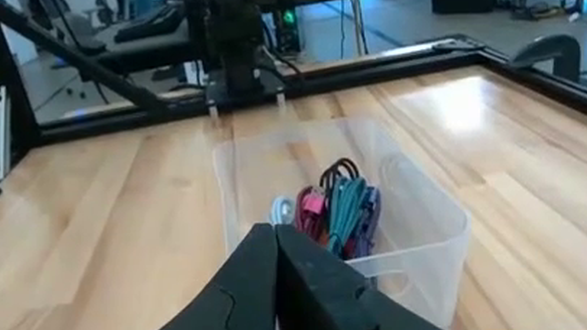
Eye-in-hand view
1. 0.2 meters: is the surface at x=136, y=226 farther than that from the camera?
Yes.
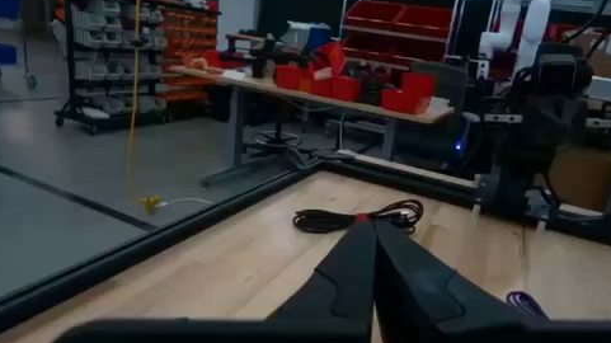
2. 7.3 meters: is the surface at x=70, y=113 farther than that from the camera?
No.
